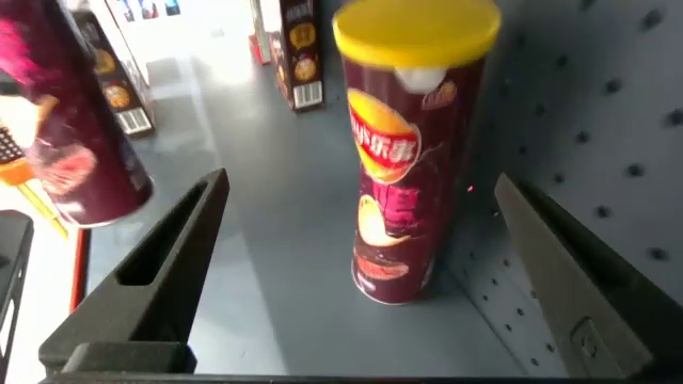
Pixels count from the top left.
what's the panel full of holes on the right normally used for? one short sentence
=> A perforated panel like that usually forms the back or side of a store shelf and can often hold hooks.
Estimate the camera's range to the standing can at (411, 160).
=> 0.166 meters
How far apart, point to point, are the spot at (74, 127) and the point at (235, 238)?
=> 0.161 meters
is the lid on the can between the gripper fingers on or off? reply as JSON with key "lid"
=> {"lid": "on"}
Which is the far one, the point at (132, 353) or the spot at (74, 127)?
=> The spot at (74, 127)
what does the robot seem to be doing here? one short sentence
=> It seems to be lining up its gripper to grasp a can on a shelf, or having just let go of it.
